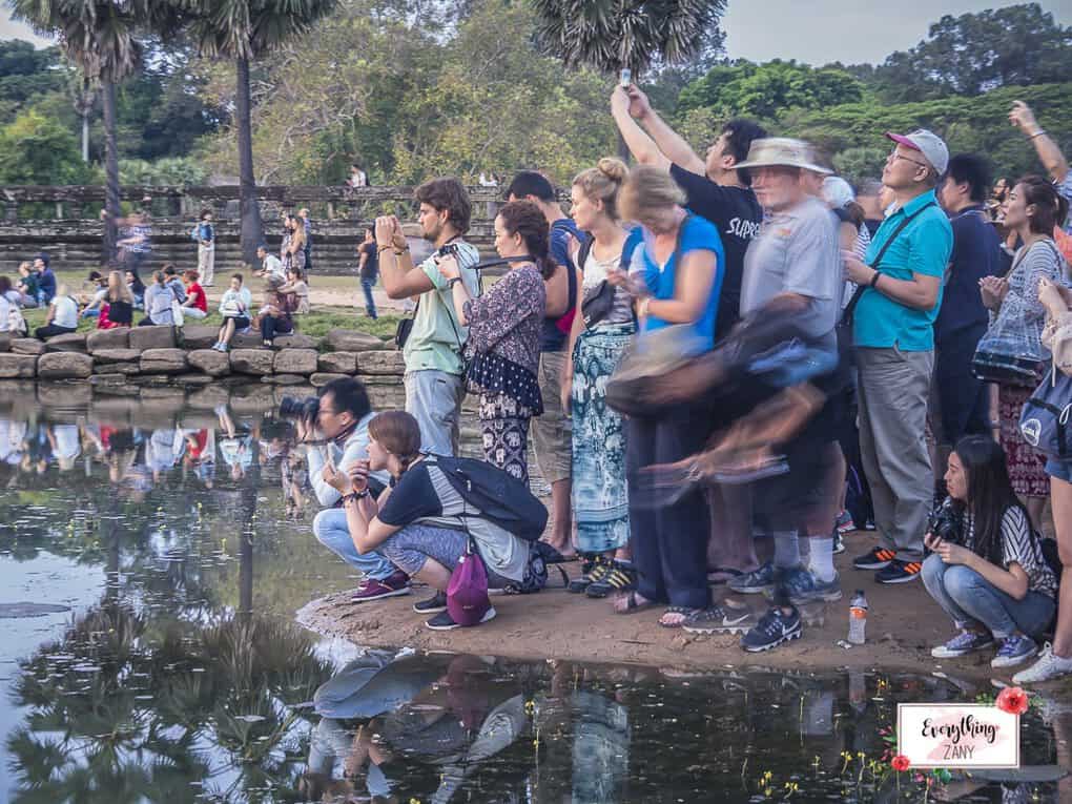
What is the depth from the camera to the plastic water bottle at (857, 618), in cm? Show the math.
Opposite edges: (860, 590), (856, 645)
Real span across the line of sight ≈ 22.3 cm
Apparent span = sqrt((860 - 856)^2 + (645 - 590)^2) = 55 px
Focal length ≈ 1390 px
Distance from the camera = focal length * real span / apparent span = 1390 * 22.3 / 55 = 563.6 cm
